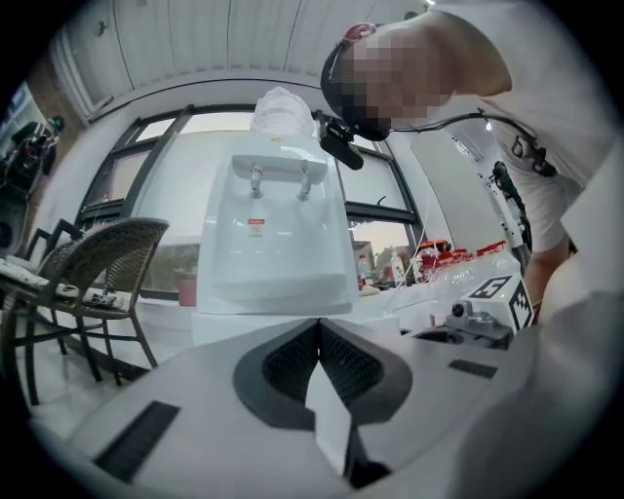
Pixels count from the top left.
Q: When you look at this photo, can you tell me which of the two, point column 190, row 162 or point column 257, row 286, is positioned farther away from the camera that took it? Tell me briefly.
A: Looks like point column 190, row 162.
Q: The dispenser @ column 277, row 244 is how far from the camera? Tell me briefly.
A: Depth: 289 mm.
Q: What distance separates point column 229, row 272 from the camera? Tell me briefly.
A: About 241 mm from the camera.
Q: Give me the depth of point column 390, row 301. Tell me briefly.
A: Somewhere near 650 mm.
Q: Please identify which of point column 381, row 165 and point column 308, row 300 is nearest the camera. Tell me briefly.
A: Pretty sure it's point column 308, row 300.
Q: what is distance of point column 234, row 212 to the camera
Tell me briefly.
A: About 279 mm from the camera.
